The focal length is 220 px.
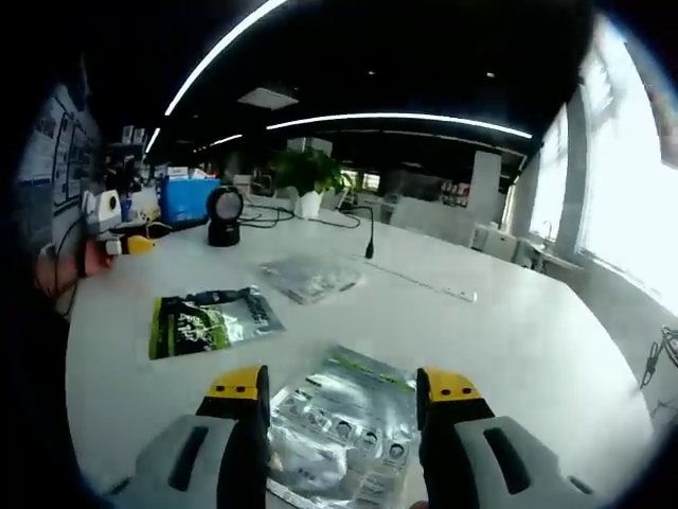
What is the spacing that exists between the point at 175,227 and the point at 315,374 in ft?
1.962

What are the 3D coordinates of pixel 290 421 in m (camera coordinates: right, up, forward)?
(-0.047, -0.120, 0.133)

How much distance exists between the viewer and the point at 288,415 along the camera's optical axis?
139 millimetres

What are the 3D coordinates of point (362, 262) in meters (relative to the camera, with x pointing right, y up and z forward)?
(0.023, -0.001, 0.497)

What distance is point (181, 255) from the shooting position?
37.1 centimetres

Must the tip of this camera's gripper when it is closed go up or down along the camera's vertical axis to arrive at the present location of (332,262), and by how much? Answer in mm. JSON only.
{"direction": "up", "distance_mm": 54}

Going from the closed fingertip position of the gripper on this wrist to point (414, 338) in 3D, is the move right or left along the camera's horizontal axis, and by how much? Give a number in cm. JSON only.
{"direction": "right", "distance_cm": 6.5}

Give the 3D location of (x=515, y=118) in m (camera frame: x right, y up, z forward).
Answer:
(2.512, 2.217, 2.235)

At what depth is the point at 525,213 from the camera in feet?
10.889

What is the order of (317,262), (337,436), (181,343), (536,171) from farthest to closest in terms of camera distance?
(536,171)
(317,262)
(181,343)
(337,436)

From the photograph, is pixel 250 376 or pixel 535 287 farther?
pixel 535 287

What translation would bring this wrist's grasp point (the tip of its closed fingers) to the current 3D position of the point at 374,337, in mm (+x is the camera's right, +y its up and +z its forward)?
(14, -33, 124)

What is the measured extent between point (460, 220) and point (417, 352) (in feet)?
3.010

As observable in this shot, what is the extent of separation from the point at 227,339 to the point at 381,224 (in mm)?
921

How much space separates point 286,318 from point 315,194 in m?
0.763

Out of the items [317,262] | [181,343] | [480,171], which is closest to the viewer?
[181,343]

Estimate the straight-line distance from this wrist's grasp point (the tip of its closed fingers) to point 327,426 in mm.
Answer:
75

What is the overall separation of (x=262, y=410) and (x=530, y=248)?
7.173ft

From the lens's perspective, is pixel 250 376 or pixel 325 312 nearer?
pixel 250 376

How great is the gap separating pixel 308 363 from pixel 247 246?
0.371m

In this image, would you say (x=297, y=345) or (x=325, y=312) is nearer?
(x=297, y=345)

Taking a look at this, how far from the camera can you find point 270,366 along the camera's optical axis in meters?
0.184

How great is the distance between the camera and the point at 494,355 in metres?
0.229

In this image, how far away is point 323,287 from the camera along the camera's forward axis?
0.333m

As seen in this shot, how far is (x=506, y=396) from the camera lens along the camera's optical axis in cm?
16.3

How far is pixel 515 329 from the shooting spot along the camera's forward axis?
292mm

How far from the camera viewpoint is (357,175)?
5547mm
